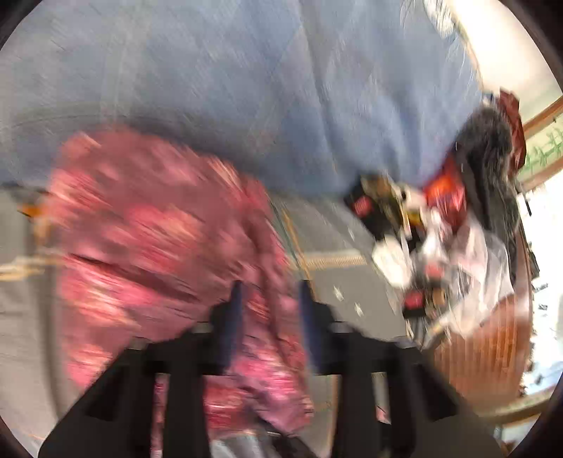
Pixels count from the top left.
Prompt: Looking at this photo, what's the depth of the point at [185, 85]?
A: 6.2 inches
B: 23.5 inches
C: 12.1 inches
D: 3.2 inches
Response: A

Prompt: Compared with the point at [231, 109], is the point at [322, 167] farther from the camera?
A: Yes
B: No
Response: A

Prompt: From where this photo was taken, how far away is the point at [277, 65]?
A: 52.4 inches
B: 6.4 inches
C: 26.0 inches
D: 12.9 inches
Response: B

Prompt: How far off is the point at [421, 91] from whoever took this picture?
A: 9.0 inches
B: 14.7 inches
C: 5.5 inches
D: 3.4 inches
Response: A

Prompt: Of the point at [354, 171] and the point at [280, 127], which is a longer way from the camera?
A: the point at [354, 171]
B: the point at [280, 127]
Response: A

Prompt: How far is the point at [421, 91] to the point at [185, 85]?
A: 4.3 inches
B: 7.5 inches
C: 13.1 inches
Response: C

